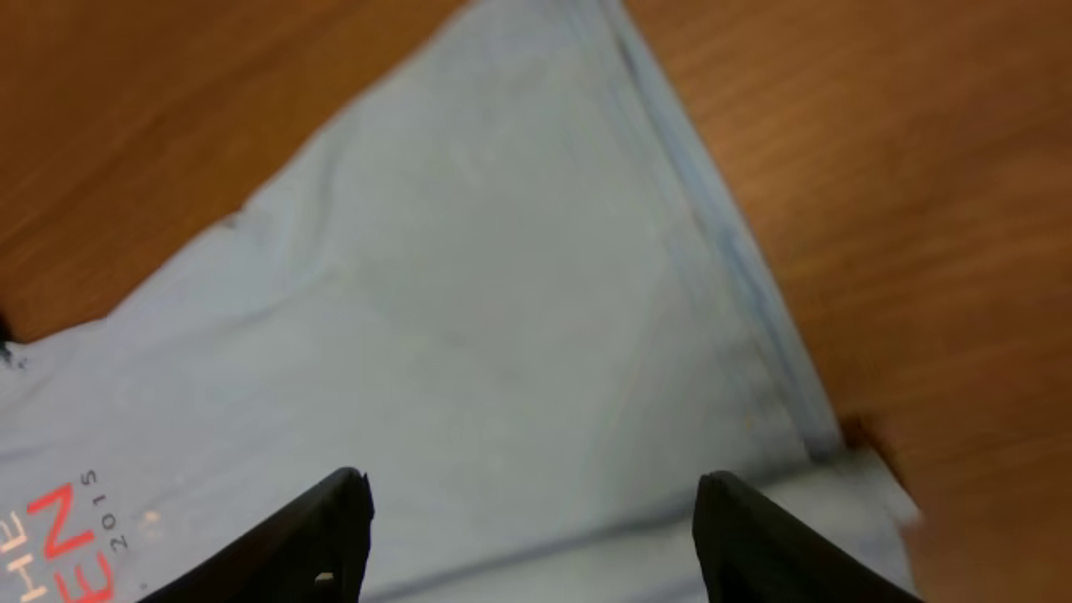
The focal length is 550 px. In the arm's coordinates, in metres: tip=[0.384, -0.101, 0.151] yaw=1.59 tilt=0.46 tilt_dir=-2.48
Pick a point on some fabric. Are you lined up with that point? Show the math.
Fabric: at (463, 320)
Where the gripper would land: (632, 356)
Error right in the picture ≈ -0.083 m
Error up in the picture ≈ 0.013 m
Picture right, in the arm's axes = (cos(yaw), sin(yaw)) = (cos(1.59), sin(1.59)) = (-0.019, 1.000)
Picture up, in the arm's axes = (-sin(yaw), cos(yaw)) = (-1.000, -0.019)
Move = error right * picture right + error up * picture up = -0.083 * (-0.019, 1.000) + 0.013 * (-1.000, -0.019) = (-0.011, -0.083) m
Goal = tip + move = (0.384, -0.101) + (-0.011, -0.083) = (0.373, -0.184) m
Length of the move = sqrt((-0.011)^2 + (-0.083)^2) = 0.084 m
Lined up (within 0.02 m)? 0.084 >= 0.02, so no
